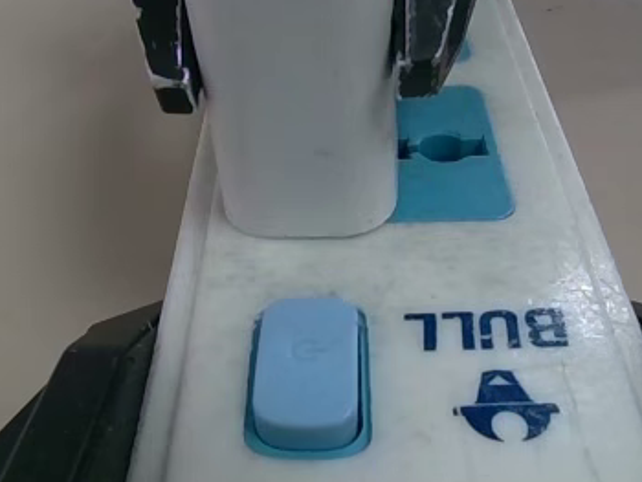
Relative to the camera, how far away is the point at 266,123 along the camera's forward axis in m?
0.079

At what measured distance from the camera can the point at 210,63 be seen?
2.98 inches

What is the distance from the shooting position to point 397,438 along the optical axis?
7.2 centimetres

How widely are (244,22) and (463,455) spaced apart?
0.156 ft

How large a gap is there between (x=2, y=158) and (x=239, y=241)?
0.101 m

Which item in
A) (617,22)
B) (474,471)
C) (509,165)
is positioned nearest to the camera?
(474,471)

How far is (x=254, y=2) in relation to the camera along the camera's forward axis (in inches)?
2.74

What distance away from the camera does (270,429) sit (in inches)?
2.80

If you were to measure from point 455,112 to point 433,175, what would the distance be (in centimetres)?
1.5

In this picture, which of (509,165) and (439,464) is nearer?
(439,464)

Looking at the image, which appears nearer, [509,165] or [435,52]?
[435,52]

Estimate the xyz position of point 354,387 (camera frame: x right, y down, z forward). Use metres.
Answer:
(0.003, 0.015, 0.074)

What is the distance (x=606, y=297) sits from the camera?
3.35 inches

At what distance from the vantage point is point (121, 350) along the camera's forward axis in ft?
0.261

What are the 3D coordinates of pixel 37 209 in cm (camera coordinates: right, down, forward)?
(-6.1, -0.7, 15.5)

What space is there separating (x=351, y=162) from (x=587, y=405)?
0.037 meters

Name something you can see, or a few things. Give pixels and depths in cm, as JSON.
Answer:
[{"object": "white charger", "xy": [290, 30], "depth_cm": 7.1}, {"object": "power strip", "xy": [431, 435], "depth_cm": 7.3}]

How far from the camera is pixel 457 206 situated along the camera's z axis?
98 mm
